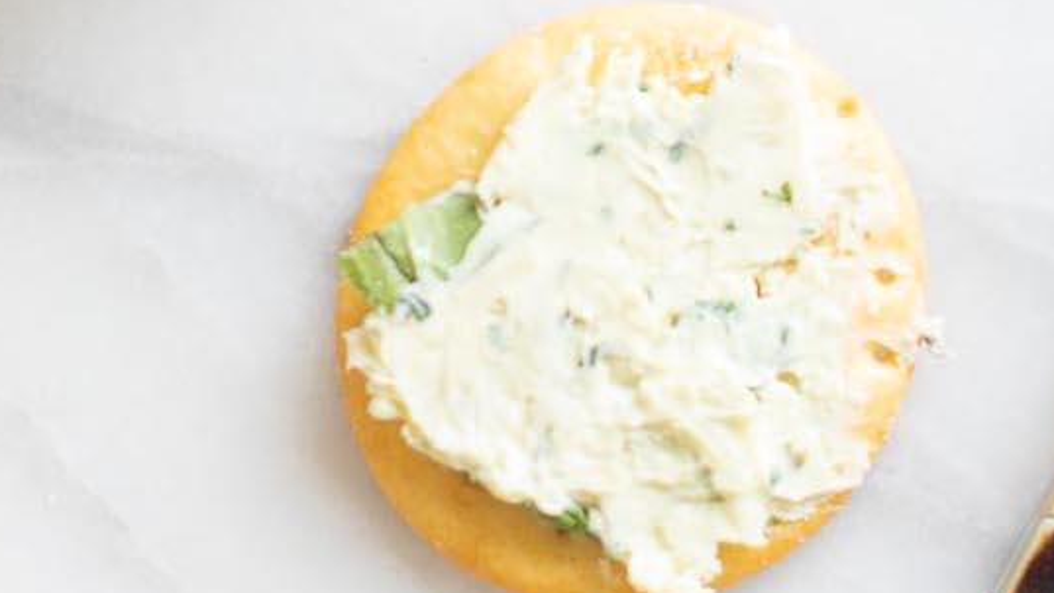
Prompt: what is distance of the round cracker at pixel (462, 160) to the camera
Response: 14.5 in

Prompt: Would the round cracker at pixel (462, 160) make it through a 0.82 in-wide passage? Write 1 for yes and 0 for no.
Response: 0

